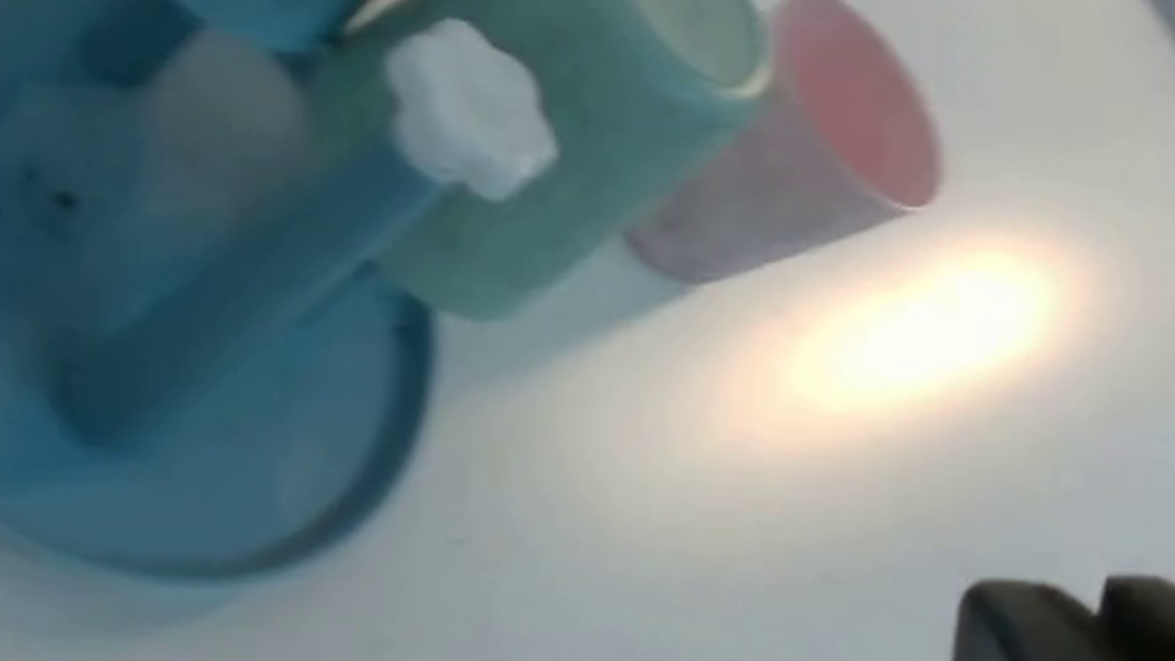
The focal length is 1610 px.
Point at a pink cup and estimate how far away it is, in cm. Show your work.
Location: (834, 157)
Endpoints: (747, 269), (890, 51)
Size in the image = √((890 − 747)² + (269 − 51)²) = 261 px
Actual size ≈ 7.1 cm
Distance from the camera = focal length × actual size ÷ size in the image = 1610 × 7.1 ÷ 261 = 43.8 cm
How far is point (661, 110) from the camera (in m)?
0.292
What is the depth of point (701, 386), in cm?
44.9
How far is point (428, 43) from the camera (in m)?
0.254
